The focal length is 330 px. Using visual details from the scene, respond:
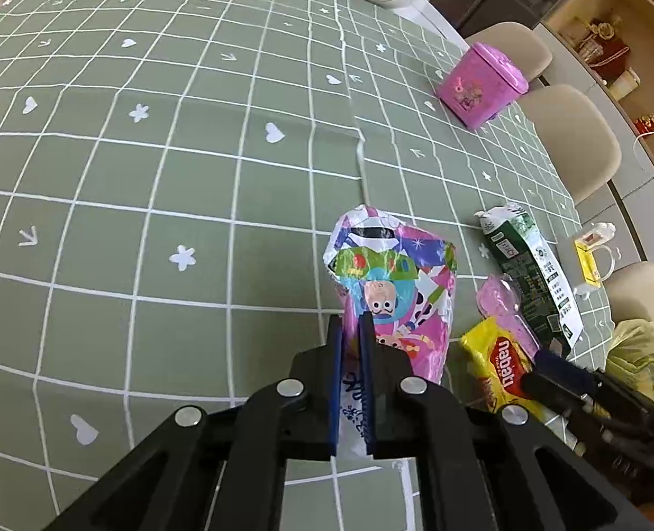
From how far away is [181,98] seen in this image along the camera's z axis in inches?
7.72

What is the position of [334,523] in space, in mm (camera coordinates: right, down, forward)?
(1, 138, 133)

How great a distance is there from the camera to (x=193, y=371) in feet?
0.465

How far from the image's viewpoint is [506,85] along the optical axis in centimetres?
27.8

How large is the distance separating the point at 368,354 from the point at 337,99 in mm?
239

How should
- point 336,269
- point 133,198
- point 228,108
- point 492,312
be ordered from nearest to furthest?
point 336,269 → point 133,198 → point 228,108 → point 492,312

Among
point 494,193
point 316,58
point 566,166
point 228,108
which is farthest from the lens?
point 566,166

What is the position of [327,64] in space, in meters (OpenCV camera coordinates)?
(-0.002, -0.199, 0.281)

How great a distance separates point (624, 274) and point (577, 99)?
68.9 centimetres

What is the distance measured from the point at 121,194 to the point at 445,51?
55.3cm

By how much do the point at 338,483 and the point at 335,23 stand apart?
466 mm

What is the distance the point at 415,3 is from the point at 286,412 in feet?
2.797

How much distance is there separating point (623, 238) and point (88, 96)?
4.188 ft

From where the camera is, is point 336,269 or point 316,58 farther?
point 316,58

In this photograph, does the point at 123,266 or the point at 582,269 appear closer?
the point at 123,266

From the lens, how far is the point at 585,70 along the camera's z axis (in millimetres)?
754

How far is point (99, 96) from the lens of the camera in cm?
16.8

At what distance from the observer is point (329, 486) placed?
142 mm

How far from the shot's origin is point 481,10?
3.739 feet

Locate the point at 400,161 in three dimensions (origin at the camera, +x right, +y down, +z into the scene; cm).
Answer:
(6.2, -8.8, 26.2)

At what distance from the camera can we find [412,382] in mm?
78

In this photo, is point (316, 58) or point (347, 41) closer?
point (316, 58)

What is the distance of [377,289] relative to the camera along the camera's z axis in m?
0.137
